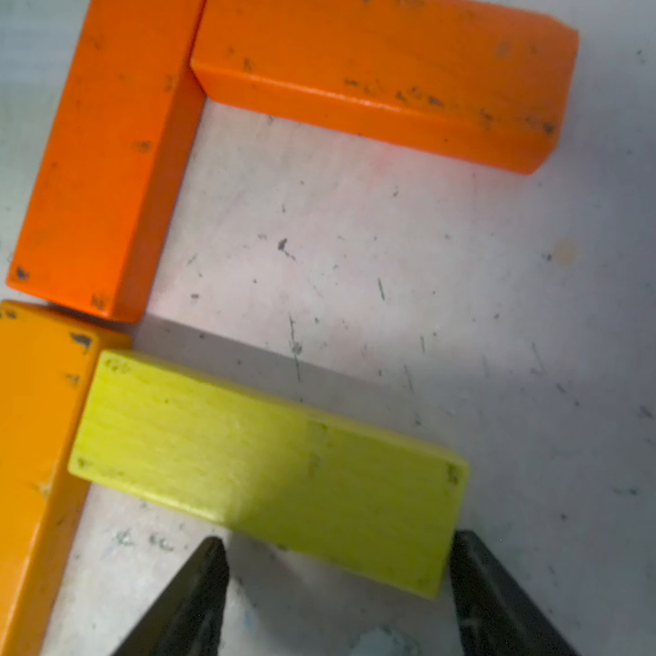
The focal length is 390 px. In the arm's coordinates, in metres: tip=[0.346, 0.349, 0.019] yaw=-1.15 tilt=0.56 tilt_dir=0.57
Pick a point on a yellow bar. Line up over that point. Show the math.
Yellow bar: pixel (268, 467)
Where the gripper would land: (331, 550)
Offset right in the picture ≈ -0.014 m
Offset up in the picture ≈ 0.020 m
Picture right, in the arm's axes = (cos(yaw), sin(yaw)) = (cos(-1.15), sin(-1.15)) = (0.408, -0.913)
Picture up, in the arm's axes = (-sin(yaw), cos(yaw)) = (0.913, 0.408)
Move = offset right × picture right + offset up × picture up = -0.014 × (0.408, -0.913) + 0.020 × (0.913, 0.408) = (0.013, 0.021) m
New position = tip + move = (0.346, 0.349) + (0.013, 0.021) = (0.359, 0.370) m
Distance to move = √(0.013² + 0.021²) = 0.025 m
Lined up before the move (within 0.02 m)? 0.025 ≥ 0.02, so no
